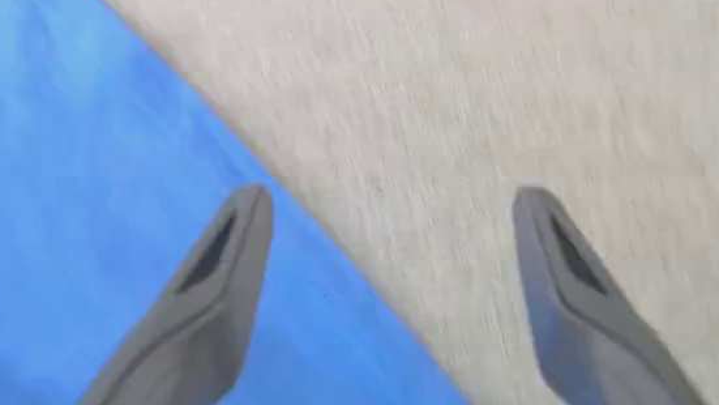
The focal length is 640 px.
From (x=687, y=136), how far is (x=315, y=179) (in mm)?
121

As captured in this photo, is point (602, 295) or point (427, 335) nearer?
point (602, 295)

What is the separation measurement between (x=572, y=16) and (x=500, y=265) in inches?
3.68

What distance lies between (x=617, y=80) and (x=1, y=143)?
0.707ft

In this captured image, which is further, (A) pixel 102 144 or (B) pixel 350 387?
(A) pixel 102 144

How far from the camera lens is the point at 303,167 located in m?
0.213

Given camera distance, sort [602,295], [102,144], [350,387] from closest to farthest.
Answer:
[602,295]
[350,387]
[102,144]

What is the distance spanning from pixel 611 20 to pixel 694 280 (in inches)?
3.62

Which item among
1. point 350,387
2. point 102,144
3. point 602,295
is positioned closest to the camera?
point 602,295

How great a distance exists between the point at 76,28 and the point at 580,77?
18.8cm

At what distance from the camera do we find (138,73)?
0.232 metres

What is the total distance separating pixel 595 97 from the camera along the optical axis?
0.208m

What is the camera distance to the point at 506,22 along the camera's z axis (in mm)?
221

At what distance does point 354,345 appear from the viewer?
7.68 inches

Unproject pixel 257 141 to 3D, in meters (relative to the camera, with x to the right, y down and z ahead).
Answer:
(-0.034, -0.021, 0.218)

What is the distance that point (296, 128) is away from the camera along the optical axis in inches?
8.57

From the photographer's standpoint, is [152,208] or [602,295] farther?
[152,208]

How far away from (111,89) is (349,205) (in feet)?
0.322

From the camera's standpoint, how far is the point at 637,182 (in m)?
0.198

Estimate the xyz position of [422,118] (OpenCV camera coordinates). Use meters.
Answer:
(0.021, -0.028, 0.213)

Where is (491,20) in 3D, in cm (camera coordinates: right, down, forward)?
(4.7, -6.5, 22.2)

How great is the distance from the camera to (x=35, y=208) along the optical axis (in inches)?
8.69

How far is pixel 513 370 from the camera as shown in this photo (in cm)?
18.9
